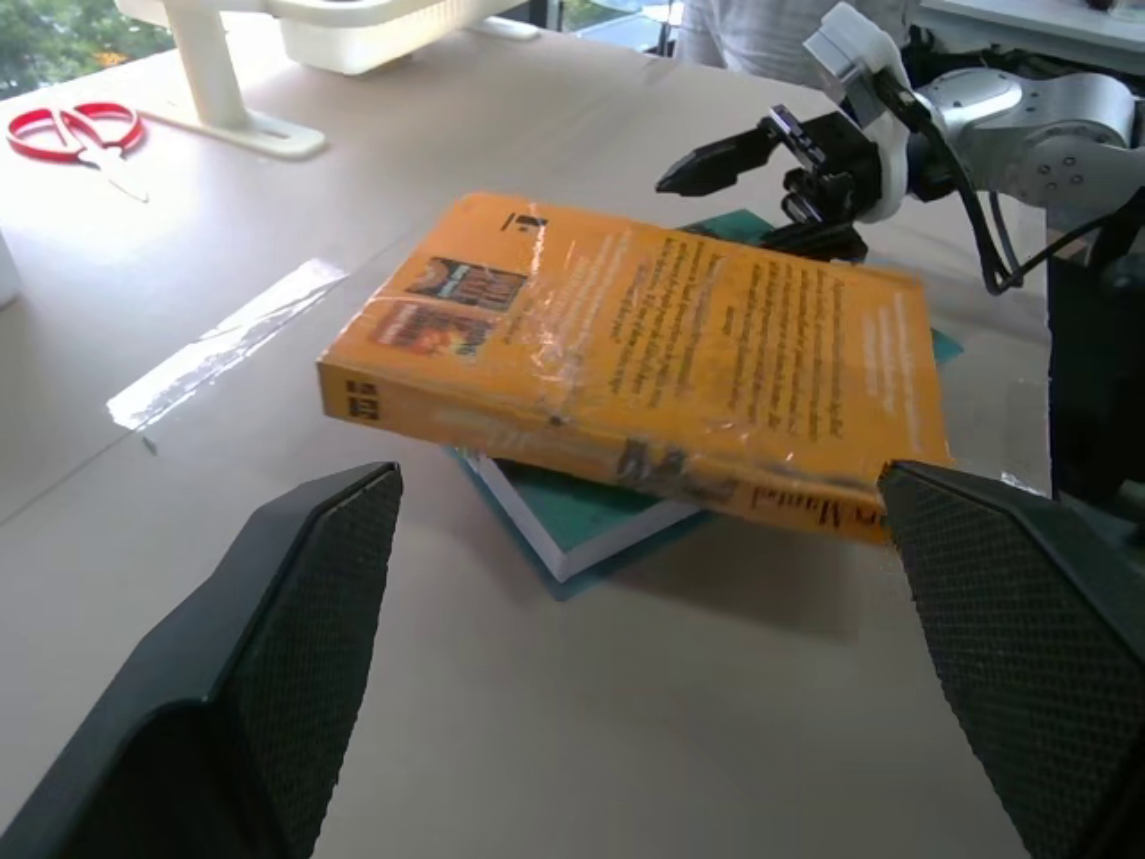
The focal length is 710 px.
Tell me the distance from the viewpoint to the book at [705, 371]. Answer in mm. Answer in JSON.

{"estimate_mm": 271}

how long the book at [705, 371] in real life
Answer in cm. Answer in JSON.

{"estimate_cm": 22.5}

